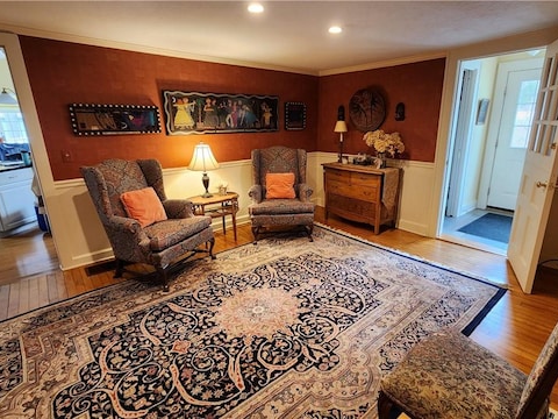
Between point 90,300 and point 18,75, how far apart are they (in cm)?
196

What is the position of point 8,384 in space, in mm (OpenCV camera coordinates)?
(-1492, 980, 1853)

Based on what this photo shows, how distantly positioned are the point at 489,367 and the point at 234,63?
3939 mm

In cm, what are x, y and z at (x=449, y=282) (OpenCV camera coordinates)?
(156, 66, 255)

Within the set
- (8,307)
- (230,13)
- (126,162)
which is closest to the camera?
(230,13)

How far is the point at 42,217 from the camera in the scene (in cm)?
431

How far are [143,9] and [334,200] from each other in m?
2.98

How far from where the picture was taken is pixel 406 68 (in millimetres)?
3517

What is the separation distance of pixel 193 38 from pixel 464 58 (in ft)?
9.06

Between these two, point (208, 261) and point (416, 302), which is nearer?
point (416, 302)

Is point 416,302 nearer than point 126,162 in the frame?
Yes

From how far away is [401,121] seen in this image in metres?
3.71

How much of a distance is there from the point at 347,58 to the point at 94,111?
2814 millimetres

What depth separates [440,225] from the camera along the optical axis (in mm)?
3539

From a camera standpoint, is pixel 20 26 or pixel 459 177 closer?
pixel 20 26

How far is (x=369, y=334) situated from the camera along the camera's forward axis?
2.00 meters

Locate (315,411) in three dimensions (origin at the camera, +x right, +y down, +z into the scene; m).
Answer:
(0.20, 1.03, 1.50)

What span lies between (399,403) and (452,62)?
3.37m

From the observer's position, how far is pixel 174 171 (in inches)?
147

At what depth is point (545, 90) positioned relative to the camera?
2302 millimetres

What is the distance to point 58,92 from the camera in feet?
9.63

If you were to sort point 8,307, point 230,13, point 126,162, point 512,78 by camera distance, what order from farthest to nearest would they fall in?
point 512,78
point 126,162
point 8,307
point 230,13

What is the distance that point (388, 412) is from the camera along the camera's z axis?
1.25 m
